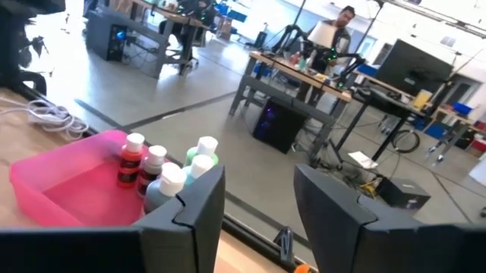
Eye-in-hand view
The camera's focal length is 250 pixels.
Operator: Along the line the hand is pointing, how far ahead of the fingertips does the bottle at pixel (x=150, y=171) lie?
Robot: Approx. 0.268 meters
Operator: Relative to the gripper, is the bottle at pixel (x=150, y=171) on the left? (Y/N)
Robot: Y
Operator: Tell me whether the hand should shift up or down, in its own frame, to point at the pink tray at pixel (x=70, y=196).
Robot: Down
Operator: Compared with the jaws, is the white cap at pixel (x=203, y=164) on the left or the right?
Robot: Left
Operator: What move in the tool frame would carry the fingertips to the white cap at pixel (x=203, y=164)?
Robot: Left: 0.060 meters, down: 0.091 meters, forward: 0.186 meters
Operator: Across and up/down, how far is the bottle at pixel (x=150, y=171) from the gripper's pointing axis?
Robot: Left: 0.163 meters, down: 0.147 meters
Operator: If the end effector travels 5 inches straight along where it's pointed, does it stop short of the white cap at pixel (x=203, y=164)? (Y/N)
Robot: Y
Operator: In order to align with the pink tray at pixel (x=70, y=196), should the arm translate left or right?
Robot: Left
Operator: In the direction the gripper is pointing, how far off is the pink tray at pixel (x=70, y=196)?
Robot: Approx. 0.234 meters
